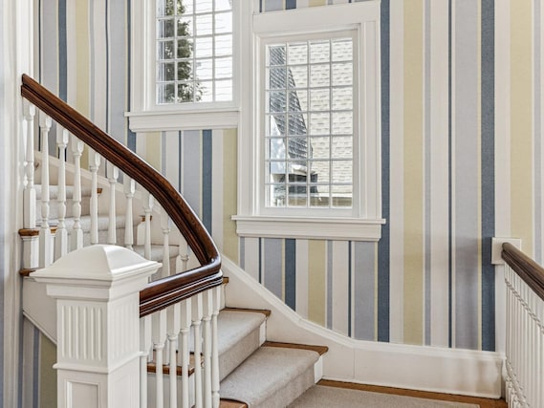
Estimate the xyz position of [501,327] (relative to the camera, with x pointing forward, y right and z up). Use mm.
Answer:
(3082, 1335, -718)

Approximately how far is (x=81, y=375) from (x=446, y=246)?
7.83 feet

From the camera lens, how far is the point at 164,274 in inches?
105

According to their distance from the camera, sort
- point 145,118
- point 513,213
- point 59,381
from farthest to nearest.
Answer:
point 145,118, point 513,213, point 59,381

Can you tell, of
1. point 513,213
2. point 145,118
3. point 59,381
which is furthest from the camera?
point 145,118

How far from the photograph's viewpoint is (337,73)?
3387mm

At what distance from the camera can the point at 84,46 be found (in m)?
3.77

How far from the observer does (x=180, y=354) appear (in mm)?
2216

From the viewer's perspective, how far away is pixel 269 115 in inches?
138

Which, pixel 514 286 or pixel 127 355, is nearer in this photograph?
pixel 127 355

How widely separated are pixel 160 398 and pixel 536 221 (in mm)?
2392

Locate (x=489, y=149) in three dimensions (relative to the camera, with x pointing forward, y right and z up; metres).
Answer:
(3.09, 1.27, 0.32)

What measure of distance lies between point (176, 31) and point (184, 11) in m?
0.15

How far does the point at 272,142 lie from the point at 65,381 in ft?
7.86

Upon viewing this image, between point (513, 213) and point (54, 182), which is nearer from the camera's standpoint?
point (513, 213)

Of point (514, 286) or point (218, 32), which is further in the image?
point (218, 32)

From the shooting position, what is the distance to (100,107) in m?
3.76

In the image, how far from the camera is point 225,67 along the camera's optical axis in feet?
11.8

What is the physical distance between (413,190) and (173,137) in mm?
1642

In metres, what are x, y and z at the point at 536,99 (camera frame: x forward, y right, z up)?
(3.02, 1.51, 0.59)

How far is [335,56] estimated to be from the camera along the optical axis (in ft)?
11.1

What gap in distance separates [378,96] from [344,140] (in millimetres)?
344

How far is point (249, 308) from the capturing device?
347 cm
